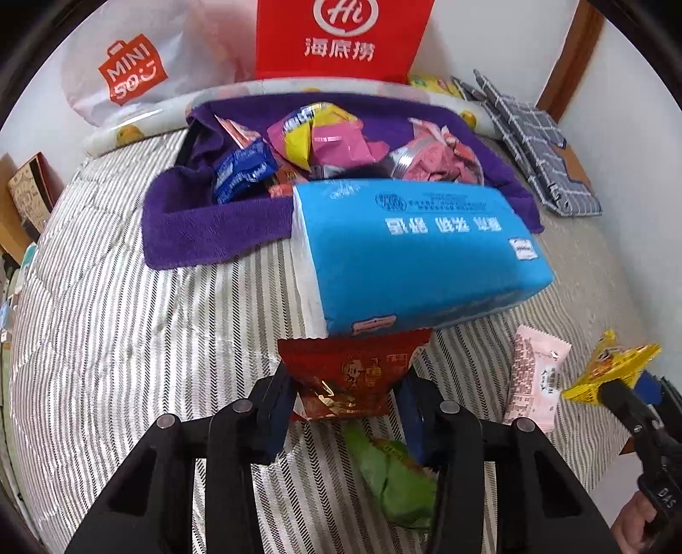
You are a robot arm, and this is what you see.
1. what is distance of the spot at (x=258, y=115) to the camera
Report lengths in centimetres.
Maybe 24.7cm.
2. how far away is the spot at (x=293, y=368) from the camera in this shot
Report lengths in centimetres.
Depth: 9.2cm.
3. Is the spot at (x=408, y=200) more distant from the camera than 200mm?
No.
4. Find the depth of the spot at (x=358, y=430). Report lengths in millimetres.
126mm from the camera.
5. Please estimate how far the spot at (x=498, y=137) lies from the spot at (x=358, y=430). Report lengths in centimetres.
roughly 49.3cm
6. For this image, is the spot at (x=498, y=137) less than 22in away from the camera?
Yes.
